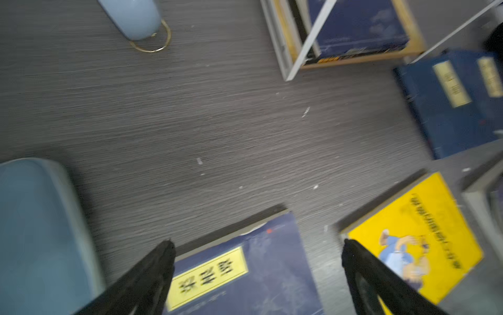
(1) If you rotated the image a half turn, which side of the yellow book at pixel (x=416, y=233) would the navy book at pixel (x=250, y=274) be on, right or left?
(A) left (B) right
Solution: (B)
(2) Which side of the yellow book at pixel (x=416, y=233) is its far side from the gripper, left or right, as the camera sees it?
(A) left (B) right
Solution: (B)
